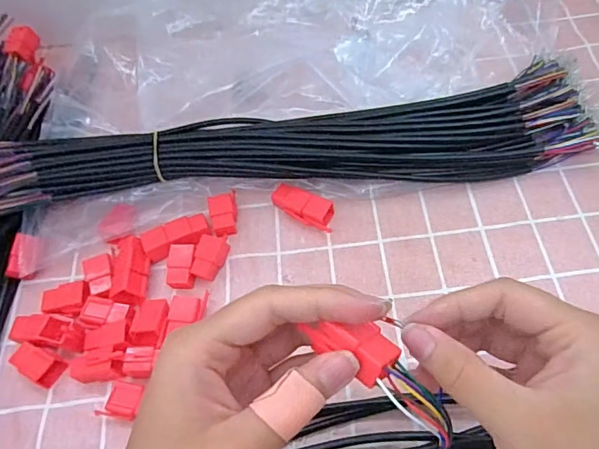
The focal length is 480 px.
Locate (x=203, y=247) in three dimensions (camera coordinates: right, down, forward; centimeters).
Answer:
(-7.0, 1.8, 36.8)

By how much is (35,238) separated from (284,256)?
0.19m

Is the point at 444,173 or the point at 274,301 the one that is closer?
the point at 274,301

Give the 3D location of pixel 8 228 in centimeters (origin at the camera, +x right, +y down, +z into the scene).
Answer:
(-21.9, 0.4, 39.1)

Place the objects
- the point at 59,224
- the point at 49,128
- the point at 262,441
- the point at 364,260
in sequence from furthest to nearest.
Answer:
1. the point at 49,128
2. the point at 59,224
3. the point at 364,260
4. the point at 262,441

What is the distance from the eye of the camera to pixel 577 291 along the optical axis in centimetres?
32.7

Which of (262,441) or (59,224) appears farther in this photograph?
(59,224)

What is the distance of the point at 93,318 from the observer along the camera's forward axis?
348 mm

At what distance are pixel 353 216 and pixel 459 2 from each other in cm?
22.3

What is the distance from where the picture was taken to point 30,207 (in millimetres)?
399

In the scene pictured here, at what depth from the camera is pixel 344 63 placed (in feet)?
1.37

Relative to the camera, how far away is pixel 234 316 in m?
0.18

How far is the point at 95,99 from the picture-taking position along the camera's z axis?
1.475ft

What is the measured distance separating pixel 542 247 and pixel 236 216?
23.7 centimetres

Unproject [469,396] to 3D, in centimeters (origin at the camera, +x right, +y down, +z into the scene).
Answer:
(6.3, 6.3, 17.2)

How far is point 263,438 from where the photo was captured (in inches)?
6.69

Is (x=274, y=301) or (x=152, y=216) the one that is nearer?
(x=274, y=301)

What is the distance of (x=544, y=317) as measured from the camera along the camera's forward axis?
6.97 inches

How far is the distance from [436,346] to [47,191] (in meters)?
0.34

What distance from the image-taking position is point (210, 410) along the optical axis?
176 millimetres

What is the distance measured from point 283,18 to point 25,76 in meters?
0.24

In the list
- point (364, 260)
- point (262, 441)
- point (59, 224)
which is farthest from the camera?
point (59, 224)

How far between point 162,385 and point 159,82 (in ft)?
1.07
